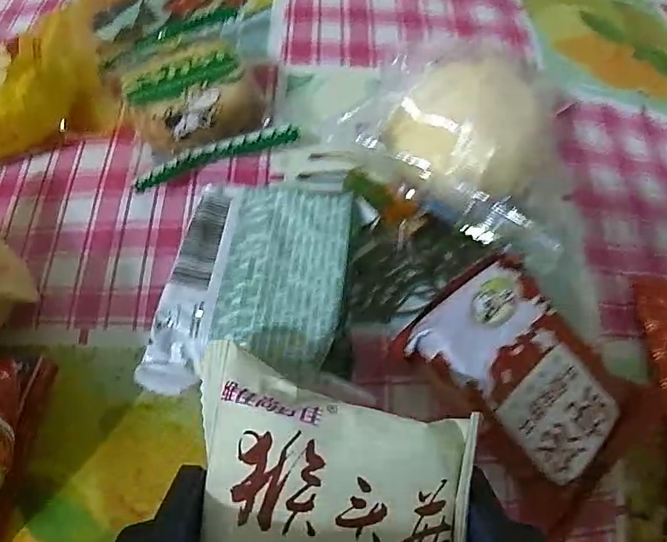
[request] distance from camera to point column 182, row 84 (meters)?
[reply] 0.19 m
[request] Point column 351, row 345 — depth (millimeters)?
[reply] 170 mm
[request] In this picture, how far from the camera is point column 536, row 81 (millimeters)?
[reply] 176 mm
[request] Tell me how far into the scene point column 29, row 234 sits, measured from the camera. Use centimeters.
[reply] 18 cm
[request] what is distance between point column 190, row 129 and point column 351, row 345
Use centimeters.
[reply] 10 cm
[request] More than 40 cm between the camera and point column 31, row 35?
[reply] no
